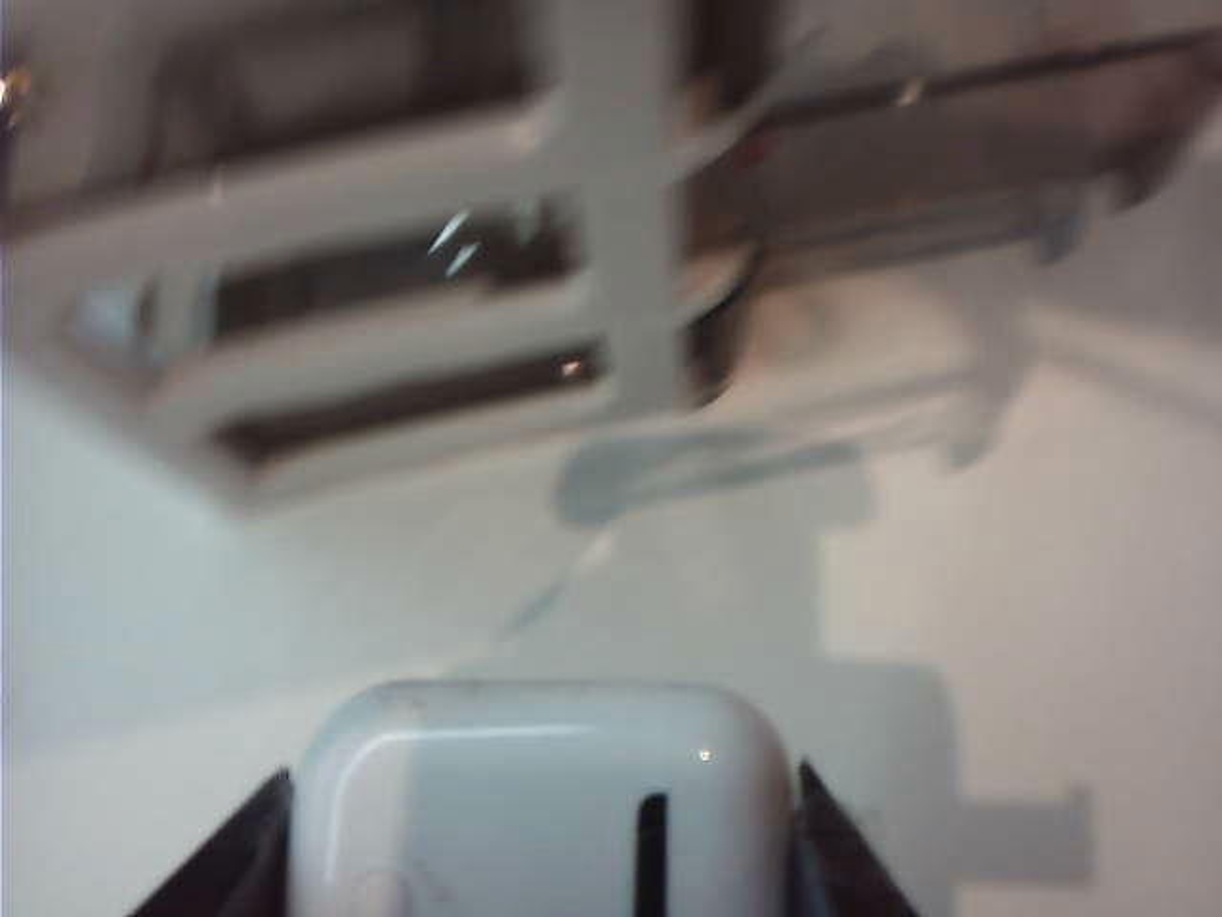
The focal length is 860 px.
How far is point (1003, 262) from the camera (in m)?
0.253
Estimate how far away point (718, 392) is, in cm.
24.7
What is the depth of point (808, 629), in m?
0.222
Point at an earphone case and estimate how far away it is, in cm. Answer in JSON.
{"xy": [539, 805], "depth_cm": 8.3}
